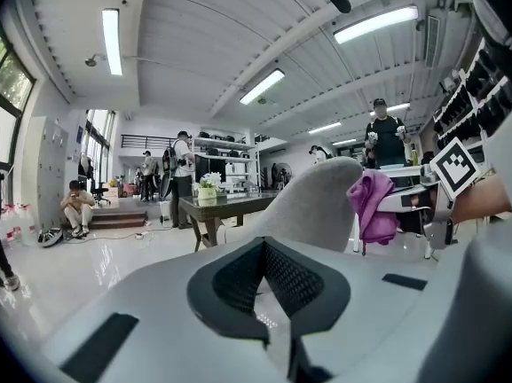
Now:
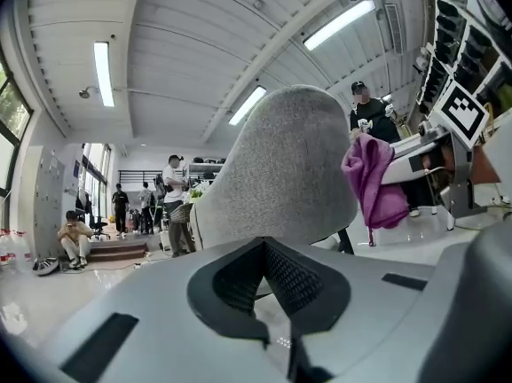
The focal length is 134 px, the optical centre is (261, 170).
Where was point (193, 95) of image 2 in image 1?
[207, 68]
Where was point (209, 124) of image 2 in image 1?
[220, 99]
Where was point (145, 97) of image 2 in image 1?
[155, 67]
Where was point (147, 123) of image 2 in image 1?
[155, 92]
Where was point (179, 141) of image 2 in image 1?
[186, 112]
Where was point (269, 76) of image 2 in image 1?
[290, 60]
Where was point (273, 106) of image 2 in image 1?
[309, 183]
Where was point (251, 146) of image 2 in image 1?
[283, 214]
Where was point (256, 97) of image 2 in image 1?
[273, 80]
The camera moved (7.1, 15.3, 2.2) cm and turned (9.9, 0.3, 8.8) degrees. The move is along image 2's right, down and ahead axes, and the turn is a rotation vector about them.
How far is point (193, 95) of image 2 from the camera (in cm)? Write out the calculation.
Same point in image 1: (207, 68)
Lens distortion: too large to triangulate
Estimated depth ≈ 237.0 cm
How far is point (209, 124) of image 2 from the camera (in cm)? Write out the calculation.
Same point in image 1: (220, 99)
Lens distortion: too large to triangulate
Estimated depth ≈ 335.2 cm
